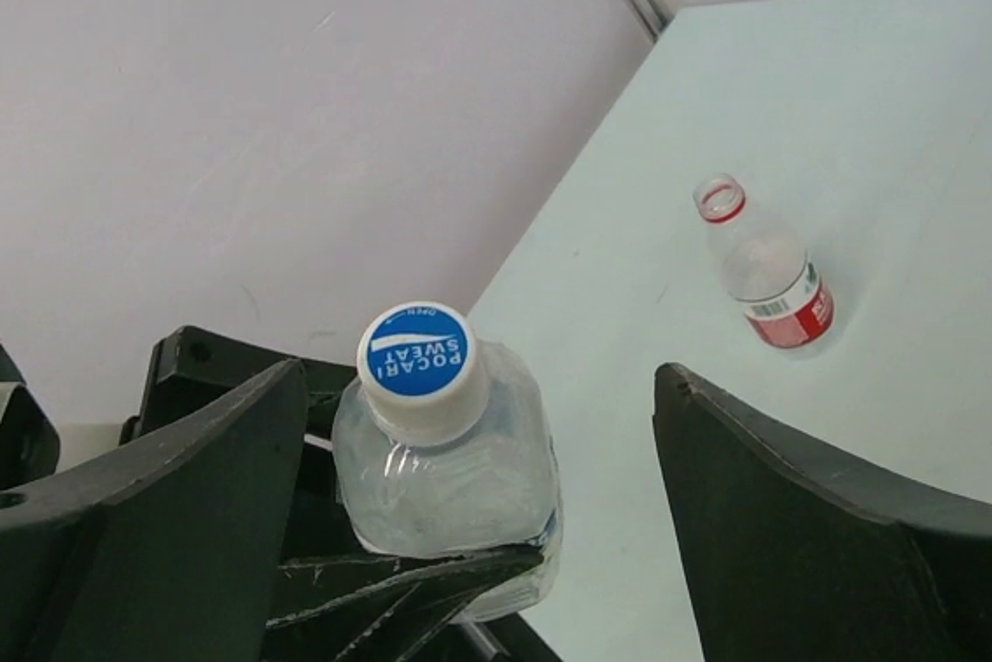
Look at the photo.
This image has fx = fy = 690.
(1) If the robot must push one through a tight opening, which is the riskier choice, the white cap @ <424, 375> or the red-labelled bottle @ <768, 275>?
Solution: The red-labelled bottle.
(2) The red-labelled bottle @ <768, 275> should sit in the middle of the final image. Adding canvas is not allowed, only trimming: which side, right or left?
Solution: Left.
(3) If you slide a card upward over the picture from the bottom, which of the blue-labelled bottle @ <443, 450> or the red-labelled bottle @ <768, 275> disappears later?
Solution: The red-labelled bottle.
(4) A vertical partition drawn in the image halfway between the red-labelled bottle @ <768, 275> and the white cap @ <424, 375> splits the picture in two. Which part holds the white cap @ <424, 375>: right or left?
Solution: Left.
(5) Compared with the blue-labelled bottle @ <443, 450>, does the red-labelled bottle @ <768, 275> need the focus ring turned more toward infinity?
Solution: Yes.
